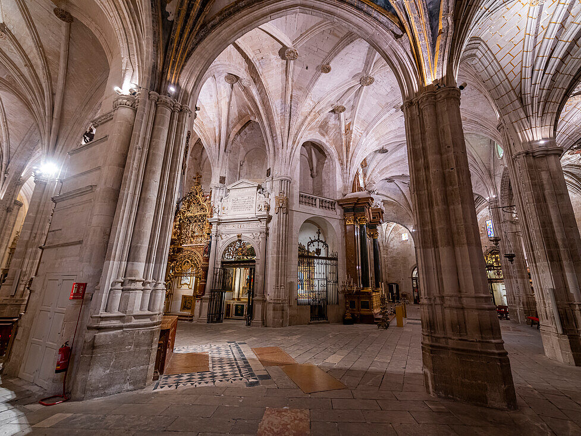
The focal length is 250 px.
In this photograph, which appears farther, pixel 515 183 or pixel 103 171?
pixel 515 183

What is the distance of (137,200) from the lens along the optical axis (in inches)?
181

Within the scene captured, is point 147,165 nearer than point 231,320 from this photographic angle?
Yes

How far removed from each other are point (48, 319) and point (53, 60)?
887 cm

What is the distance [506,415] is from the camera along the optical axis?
305 centimetres

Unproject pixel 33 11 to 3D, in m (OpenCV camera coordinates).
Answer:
(-7.11, -5.74, 7.22)

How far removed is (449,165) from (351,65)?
8.63 metres

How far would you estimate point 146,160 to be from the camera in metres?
4.85

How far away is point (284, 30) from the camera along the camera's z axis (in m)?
9.66

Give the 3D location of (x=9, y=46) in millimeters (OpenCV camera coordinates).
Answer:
(-8802, -5387, 8224)

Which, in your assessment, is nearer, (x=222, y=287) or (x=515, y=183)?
(x=515, y=183)

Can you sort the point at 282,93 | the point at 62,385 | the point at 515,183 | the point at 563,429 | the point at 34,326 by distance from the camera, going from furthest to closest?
the point at 282,93, the point at 515,183, the point at 34,326, the point at 62,385, the point at 563,429

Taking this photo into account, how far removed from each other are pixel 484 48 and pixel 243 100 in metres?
9.98

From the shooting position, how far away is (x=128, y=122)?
4.97 metres

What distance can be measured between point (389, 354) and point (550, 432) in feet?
11.4

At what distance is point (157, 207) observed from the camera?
15.7 feet

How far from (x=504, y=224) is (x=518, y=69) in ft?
34.8

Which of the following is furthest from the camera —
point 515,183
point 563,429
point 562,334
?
point 515,183

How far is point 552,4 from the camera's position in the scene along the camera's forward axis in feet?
19.4

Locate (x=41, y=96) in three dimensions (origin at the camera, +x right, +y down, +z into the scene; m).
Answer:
(-8.86, -4.33, 9.29)

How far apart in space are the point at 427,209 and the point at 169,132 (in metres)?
5.29

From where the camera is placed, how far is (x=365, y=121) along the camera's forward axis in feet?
44.8

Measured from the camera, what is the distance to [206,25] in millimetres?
6232
